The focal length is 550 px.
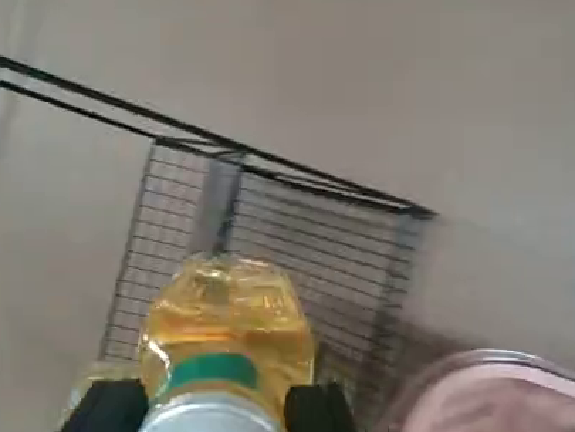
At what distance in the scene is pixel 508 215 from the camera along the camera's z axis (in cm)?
45.6

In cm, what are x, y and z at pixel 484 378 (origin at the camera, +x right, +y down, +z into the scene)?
(10.2, 8.5, 28.8)

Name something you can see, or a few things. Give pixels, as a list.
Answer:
- bottle (216, 355)

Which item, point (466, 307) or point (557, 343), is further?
point (466, 307)

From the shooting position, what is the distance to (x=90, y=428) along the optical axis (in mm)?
115

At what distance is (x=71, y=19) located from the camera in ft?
2.592

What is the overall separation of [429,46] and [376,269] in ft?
0.684

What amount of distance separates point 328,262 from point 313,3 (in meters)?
0.271

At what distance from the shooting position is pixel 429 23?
0.514m

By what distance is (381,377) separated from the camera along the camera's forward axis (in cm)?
48.9

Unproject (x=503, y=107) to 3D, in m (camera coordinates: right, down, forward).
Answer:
(0.180, -0.091, 0.471)

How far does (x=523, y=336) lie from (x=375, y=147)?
0.208 meters

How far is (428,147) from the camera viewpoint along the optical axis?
0.499 metres

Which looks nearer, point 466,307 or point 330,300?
point 466,307

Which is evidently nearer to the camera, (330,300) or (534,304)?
(534,304)

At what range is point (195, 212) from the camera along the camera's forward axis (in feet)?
2.041

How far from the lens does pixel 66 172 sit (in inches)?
29.56

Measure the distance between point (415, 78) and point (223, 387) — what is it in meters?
0.446
